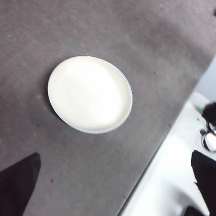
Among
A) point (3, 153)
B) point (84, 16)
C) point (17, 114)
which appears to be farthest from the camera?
point (84, 16)

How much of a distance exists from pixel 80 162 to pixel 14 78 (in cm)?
24.3

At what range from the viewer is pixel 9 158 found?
421mm

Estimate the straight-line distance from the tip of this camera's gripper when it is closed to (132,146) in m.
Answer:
0.39

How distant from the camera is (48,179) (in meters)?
0.42

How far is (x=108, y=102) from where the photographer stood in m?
0.52

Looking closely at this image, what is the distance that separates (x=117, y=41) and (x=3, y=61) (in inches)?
12.13

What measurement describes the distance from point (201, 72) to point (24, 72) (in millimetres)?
520

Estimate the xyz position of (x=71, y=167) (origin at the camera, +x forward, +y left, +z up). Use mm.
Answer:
(444, 79, -129)

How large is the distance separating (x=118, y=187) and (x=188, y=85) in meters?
0.37

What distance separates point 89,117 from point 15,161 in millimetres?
177

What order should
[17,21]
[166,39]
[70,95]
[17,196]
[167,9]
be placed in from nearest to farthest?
1. [17,196]
2. [70,95]
3. [17,21]
4. [166,39]
5. [167,9]

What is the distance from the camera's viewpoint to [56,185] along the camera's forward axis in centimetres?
42.6

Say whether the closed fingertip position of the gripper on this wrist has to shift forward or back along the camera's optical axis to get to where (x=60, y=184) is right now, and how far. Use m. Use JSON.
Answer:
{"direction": "forward", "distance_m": 0.305}

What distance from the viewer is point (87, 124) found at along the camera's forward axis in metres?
0.48

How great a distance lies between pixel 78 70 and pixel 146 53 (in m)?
0.23

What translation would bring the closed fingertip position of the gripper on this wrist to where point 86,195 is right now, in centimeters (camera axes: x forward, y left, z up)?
(31.0, 5.2, -15.4)

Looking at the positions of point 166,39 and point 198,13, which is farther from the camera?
point 198,13

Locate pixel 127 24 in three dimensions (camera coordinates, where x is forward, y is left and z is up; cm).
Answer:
(63.8, -6.3, 26.2)

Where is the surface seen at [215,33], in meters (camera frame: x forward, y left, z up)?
(0.739, -0.396, 0.276)

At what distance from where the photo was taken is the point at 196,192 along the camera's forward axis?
1.631 ft

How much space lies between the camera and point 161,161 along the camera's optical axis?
505 millimetres

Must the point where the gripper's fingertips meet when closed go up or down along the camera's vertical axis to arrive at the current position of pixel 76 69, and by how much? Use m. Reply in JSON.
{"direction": "up", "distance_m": 0.126}

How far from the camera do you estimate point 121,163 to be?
478mm

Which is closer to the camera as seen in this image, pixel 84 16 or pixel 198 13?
pixel 84 16

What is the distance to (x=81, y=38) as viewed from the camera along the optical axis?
0.57 m
